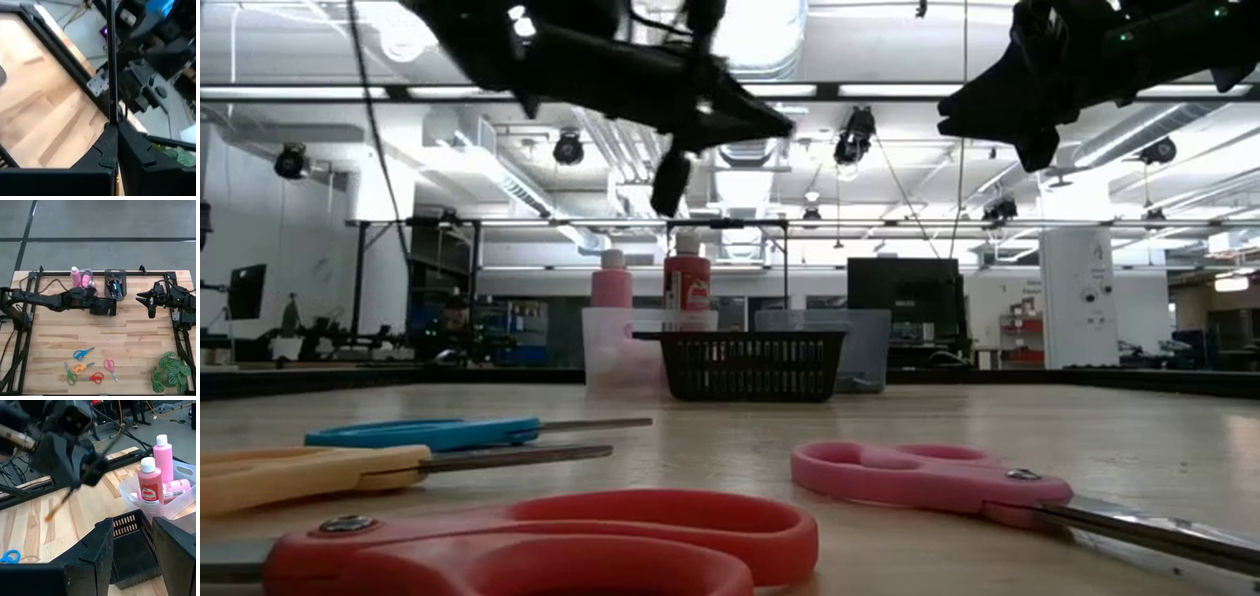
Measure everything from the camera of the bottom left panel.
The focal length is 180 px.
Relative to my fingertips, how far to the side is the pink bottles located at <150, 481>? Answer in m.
0.052m to the right
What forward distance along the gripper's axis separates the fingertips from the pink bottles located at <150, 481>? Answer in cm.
25.3cm
